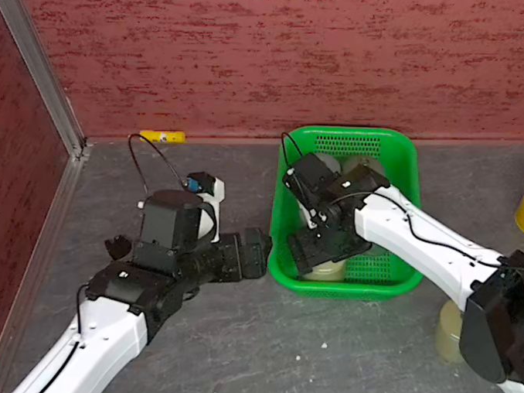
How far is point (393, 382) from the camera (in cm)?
89.6
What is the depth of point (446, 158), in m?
1.220
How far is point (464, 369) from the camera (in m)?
0.917
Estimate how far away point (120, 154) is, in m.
1.217
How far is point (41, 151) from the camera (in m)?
1.139
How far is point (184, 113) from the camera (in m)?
1.217
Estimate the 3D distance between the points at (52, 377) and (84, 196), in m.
0.729
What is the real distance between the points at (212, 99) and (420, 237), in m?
0.680
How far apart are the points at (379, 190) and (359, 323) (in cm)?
35.0
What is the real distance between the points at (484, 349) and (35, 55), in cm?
95.6
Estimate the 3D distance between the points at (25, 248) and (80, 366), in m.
0.705
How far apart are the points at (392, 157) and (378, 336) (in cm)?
35.2
